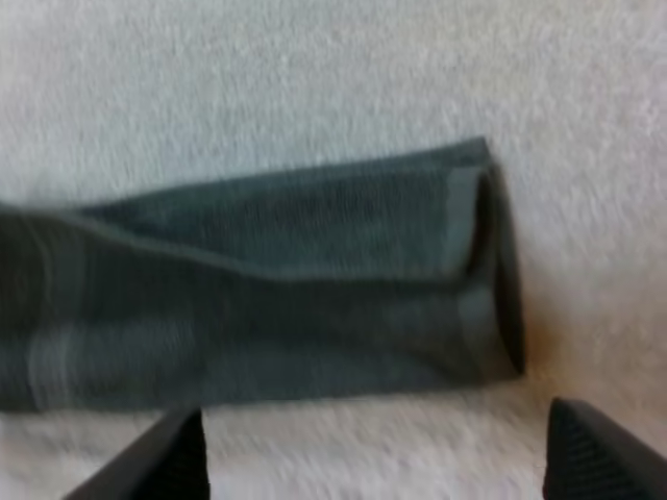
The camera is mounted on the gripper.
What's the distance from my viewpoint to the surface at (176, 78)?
329 mm or so.

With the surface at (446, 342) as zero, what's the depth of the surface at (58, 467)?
By about 68 mm.

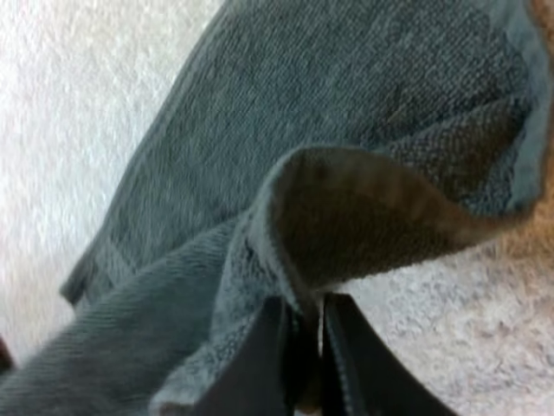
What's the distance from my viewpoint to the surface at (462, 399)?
177 mm or so.

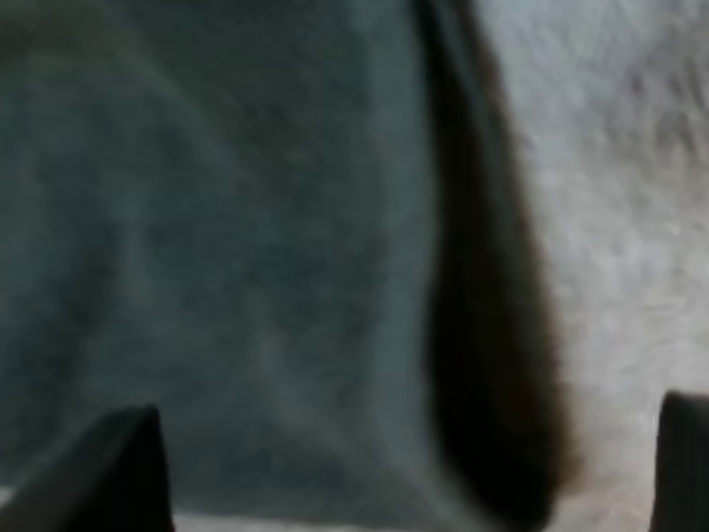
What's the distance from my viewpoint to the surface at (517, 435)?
190 mm or so.

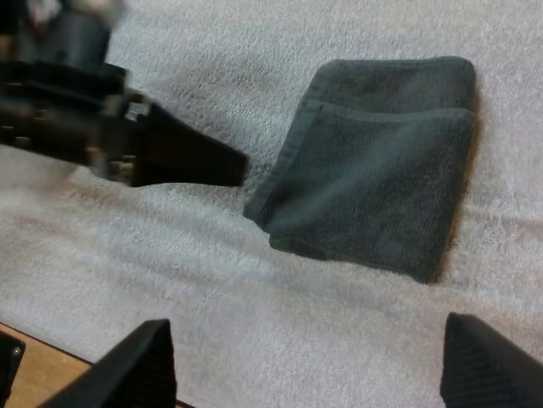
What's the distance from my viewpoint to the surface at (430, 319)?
366 mm or so.

